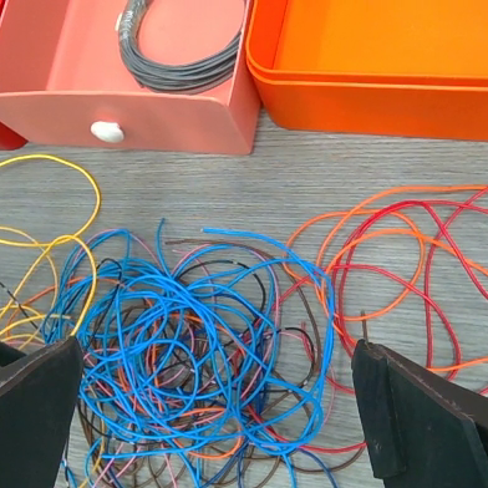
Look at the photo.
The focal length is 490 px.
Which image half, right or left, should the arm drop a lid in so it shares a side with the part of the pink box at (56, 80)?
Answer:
Left
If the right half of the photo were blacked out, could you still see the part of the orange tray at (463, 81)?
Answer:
No
